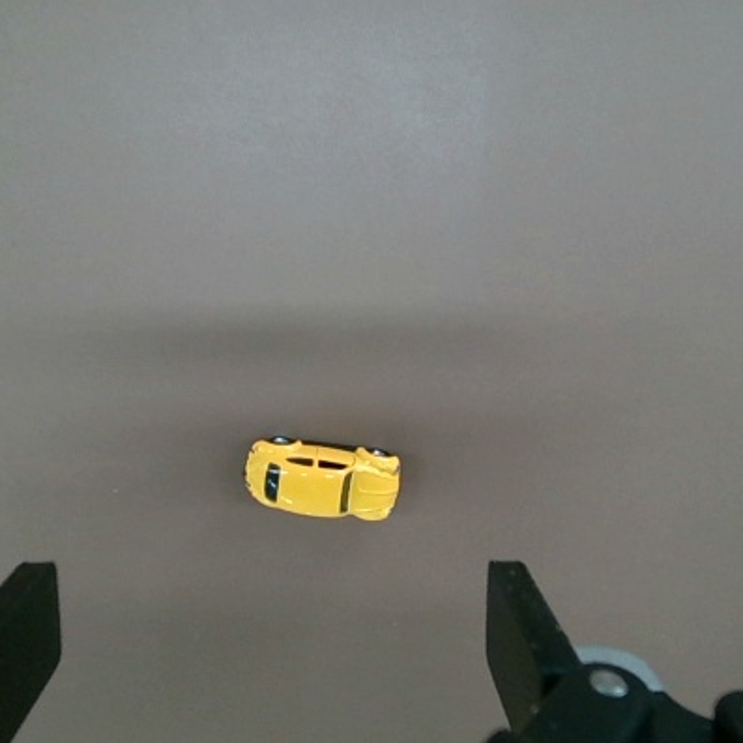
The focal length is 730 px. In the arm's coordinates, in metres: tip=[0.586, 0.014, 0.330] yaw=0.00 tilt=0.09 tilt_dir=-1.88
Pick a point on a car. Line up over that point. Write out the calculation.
Car: at (324, 480)
Going straight down, the gripper lands at: (318, 306)
Offset right in the picture ≈ 0.003 m
Offset up in the picture ≈ -0.109 m
Picture right, in the arm's axes = (cos(yaw), sin(yaw)) = (cos(0.00), sin(0.00)) = (1.000, 0.000)
Picture up, in the arm's axes = (-sin(yaw), cos(yaw)) = (0.000, 1.000)
Move = offset right * picture right + offset up * picture up = 0.003 * (1.000, 0.000) + (-0.109) * (0.000, 1.000) = (0.003, -0.109) m
Target = tip + move = (0.586, 0.014) + (0.003, -0.109) = (0.589, -0.095) m
Length of the move = sqrt(0.003^2 + (-0.109)^2) = 0.109 m
Lined up already (within 0.02 m)? 0.109 >= 0.02, so no
